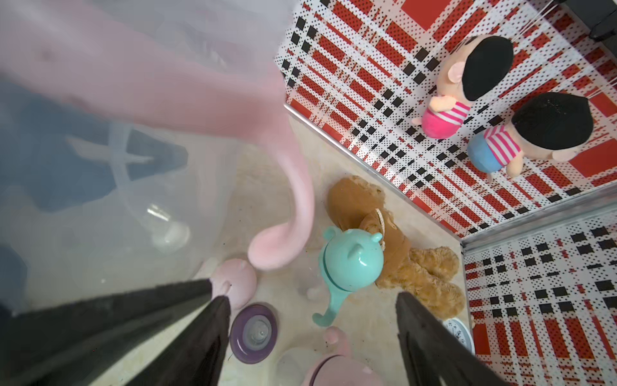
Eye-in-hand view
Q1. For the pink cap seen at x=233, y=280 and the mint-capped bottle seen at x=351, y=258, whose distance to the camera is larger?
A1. Probably the pink cap.

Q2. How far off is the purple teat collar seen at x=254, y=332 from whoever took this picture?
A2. Estimated at 302 mm.

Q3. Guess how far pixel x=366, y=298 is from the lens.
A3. It's 438 mm away.

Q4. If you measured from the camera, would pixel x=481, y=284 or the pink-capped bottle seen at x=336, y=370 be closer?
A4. The pink-capped bottle seen at x=336, y=370 is nearer the lens.

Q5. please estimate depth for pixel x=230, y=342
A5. It's 298 mm away.

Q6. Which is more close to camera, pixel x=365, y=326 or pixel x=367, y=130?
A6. That would be pixel x=365, y=326.

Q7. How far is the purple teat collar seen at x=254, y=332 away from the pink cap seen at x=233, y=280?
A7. Approximately 74 mm.

